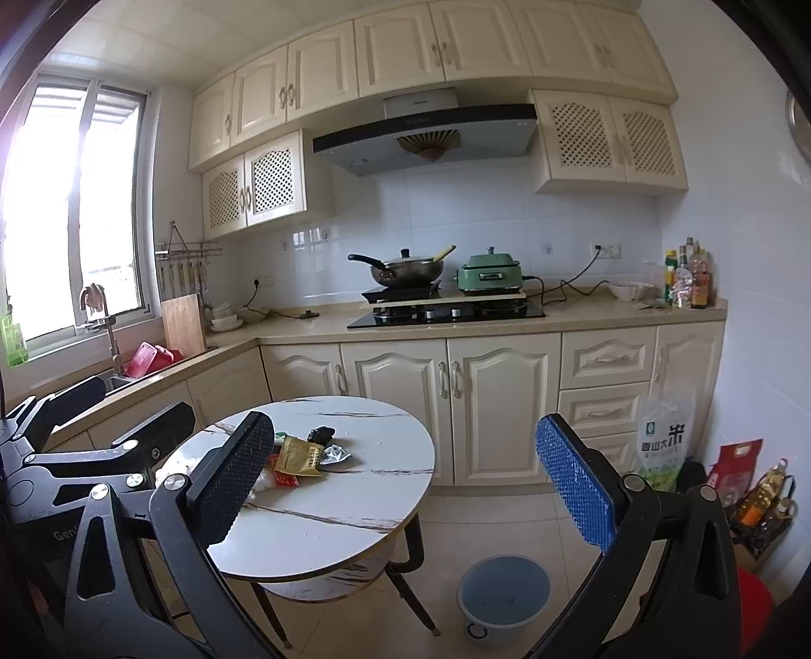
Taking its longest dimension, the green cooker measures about 21.2 cm.
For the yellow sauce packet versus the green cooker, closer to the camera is the yellow sauce packet.
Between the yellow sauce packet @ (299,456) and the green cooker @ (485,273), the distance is 77.7 cm.
